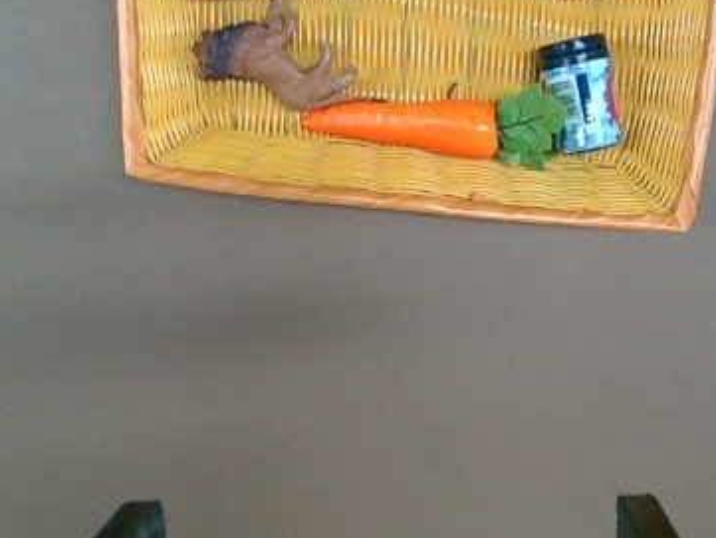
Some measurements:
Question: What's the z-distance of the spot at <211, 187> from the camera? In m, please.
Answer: roughly 0.526 m

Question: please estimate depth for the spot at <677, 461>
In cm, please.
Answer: roughly 61.8 cm

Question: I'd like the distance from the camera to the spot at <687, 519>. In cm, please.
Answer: roughly 62.9 cm

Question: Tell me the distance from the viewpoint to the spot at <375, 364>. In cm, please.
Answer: roughly 61.5 cm

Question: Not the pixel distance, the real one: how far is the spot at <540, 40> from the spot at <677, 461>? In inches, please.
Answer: roughly 14.2 in

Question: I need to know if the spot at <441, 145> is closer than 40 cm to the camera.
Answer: nope

